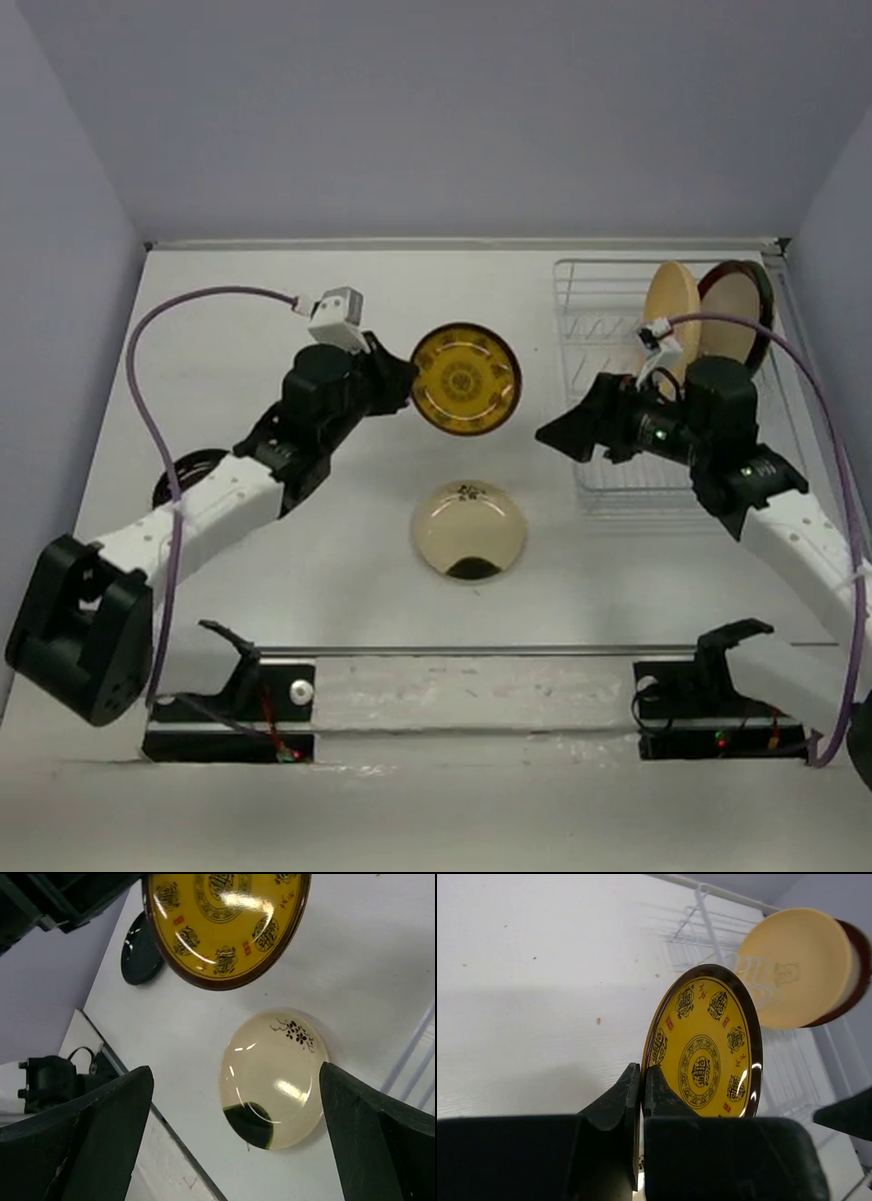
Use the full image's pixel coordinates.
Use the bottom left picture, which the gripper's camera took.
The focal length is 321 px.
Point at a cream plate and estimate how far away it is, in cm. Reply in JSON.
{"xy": [273, 1078], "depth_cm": 36.6}
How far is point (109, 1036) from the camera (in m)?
0.645
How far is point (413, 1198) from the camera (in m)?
0.068
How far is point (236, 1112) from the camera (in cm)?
38.2
